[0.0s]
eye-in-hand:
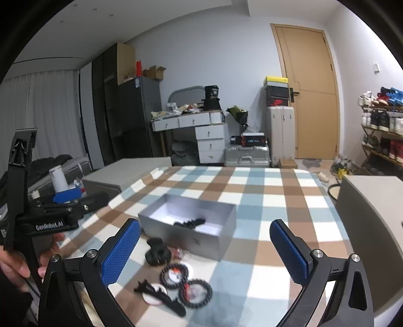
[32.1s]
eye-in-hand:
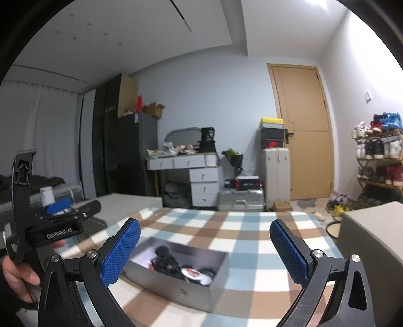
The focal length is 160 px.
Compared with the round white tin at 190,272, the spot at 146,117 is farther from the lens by 1.82 meters.
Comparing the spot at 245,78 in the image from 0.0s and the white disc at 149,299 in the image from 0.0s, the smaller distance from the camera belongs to the white disc at 149,299 in the image from 0.0s.
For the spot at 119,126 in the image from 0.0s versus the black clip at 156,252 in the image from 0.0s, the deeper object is the spot at 119,126 in the image from 0.0s.
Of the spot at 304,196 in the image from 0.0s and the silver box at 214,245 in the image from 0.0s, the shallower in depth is the silver box at 214,245 in the image from 0.0s.
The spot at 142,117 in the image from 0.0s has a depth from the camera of 1.90 meters.
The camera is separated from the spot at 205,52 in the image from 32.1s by 2.06 meters.
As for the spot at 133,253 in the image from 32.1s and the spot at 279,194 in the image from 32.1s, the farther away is the spot at 279,194 in the image from 32.1s.
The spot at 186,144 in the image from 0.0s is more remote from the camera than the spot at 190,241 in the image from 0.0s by 1.89 meters.
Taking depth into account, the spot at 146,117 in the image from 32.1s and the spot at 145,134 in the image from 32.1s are 0.26 meters apart.
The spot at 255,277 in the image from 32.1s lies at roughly 0.24 meters from the camera.
